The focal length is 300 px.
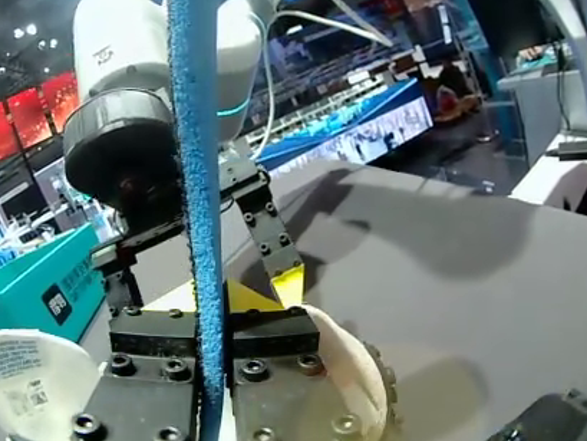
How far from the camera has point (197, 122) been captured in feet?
0.178

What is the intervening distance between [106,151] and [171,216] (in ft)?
0.237

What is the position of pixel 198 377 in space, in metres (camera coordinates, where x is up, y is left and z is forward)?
(-0.044, 0.023, 0.073)

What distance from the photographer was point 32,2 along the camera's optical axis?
2512 mm

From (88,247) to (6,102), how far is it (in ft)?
20.078

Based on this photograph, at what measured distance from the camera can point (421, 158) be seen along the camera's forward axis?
258.0 cm

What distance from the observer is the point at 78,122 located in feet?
0.387

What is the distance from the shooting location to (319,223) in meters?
0.491

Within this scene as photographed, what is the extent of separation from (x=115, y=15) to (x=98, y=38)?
0.111 feet

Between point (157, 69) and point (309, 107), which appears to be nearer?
point (157, 69)

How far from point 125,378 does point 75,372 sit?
82 mm

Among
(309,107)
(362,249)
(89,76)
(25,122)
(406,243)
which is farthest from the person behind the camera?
(25,122)

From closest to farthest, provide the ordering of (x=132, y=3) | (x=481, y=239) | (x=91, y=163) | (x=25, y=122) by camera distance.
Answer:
(x=91, y=163), (x=132, y=3), (x=481, y=239), (x=25, y=122)

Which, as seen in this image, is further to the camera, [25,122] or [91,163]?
[25,122]

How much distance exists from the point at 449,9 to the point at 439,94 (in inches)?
57.85

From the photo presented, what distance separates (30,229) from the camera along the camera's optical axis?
382.2cm

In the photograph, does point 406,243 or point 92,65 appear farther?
point 406,243

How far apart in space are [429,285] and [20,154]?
6302 millimetres

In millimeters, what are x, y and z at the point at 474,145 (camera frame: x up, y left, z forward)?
(550, -1610, 2256)

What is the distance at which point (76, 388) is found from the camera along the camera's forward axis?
107 millimetres

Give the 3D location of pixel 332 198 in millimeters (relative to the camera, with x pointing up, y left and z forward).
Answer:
(38, -72, 564)

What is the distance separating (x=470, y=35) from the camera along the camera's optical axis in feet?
5.768

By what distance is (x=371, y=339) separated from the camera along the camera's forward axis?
0.237m
